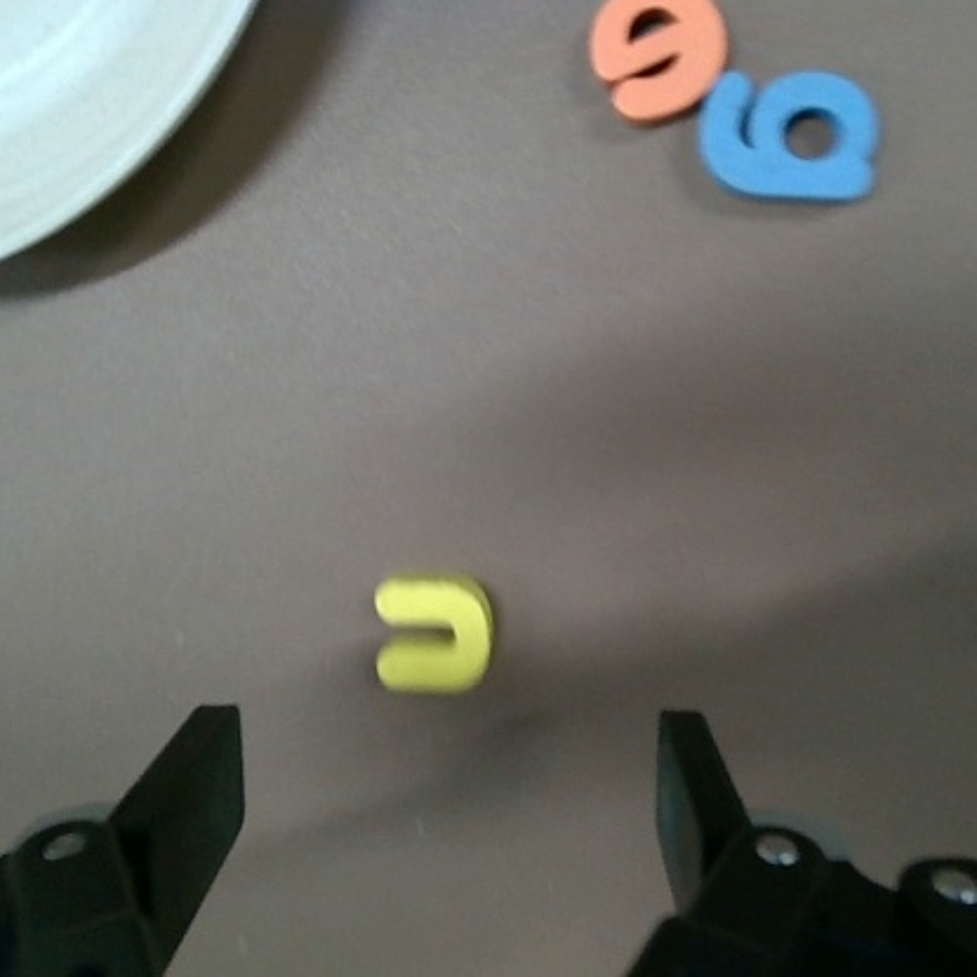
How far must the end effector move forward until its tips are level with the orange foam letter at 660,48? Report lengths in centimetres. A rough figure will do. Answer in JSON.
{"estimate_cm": 3}
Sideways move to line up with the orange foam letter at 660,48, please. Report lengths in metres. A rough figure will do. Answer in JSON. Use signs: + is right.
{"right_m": 0.04}
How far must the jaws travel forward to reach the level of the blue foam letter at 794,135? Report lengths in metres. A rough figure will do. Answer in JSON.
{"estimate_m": 0.03}
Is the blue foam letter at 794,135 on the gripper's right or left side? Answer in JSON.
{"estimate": "right"}
